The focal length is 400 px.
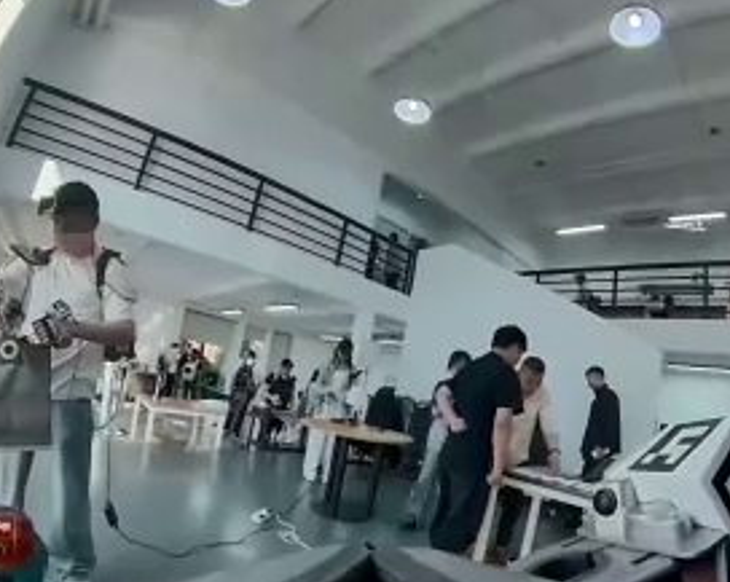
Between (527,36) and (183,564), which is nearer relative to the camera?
(183,564)

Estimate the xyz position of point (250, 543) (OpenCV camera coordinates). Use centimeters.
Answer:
(-72.8, 157.0, 219.4)

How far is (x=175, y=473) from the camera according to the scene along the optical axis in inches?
133.92

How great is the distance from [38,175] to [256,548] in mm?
4280

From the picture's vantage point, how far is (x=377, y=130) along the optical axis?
266.75 inches

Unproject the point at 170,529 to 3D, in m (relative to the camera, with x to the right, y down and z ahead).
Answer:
(-1.245, 1.478, 2.140)

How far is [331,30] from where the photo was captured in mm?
5709

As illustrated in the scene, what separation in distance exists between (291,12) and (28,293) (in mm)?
5656

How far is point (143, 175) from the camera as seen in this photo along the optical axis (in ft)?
14.491

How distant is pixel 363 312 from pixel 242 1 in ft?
14.808

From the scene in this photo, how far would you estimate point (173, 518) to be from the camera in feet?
7.625

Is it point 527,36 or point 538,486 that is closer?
point 538,486

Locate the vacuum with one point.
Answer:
(1, 575)

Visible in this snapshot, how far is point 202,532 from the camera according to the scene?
223.0cm

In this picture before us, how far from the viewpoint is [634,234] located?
8.364 meters

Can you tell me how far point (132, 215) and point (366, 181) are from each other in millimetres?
3708

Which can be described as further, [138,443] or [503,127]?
[503,127]

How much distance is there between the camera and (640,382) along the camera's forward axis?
392.5 centimetres
